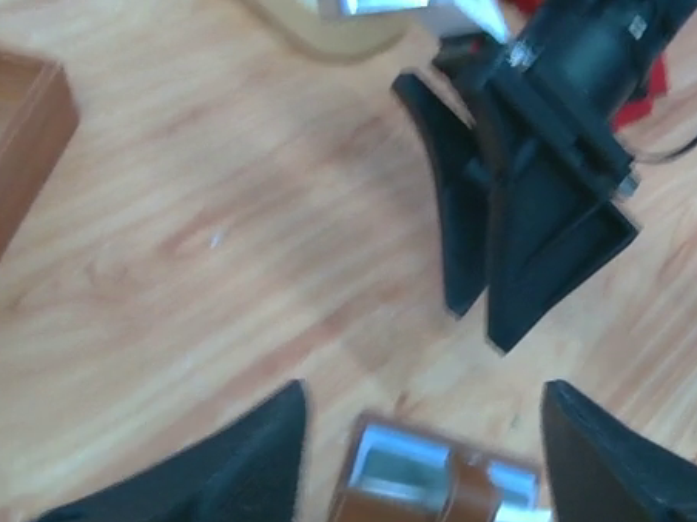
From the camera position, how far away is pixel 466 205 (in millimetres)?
324

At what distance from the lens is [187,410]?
0.350 metres

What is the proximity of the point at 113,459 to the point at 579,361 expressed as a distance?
264mm

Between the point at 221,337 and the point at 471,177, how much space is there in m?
0.162

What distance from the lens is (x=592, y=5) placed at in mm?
274

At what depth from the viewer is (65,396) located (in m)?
0.348

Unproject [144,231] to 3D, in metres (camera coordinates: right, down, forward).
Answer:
(-0.117, -0.016, 0.407)

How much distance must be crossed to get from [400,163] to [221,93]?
0.131 meters

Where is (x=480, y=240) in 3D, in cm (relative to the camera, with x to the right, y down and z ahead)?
(6.6, -1.0, 32.9)

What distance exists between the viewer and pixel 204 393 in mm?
356

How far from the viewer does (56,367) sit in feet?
1.168

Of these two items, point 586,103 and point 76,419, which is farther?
point 76,419

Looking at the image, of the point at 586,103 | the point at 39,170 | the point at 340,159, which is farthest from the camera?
the point at 340,159

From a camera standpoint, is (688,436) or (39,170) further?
(39,170)

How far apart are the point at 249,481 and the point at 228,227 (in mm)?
325

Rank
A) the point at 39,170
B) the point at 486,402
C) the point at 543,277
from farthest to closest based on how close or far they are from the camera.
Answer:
the point at 39,170, the point at 486,402, the point at 543,277

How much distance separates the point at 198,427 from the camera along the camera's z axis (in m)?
0.346

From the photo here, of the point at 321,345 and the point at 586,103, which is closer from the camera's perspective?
the point at 586,103

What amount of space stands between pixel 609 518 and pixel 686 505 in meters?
0.018

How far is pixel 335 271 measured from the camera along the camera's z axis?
407mm

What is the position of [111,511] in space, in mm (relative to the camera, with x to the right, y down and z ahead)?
(-27, 29, 77)

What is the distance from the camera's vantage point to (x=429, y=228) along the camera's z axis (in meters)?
0.434

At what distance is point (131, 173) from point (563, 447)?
1.193 feet
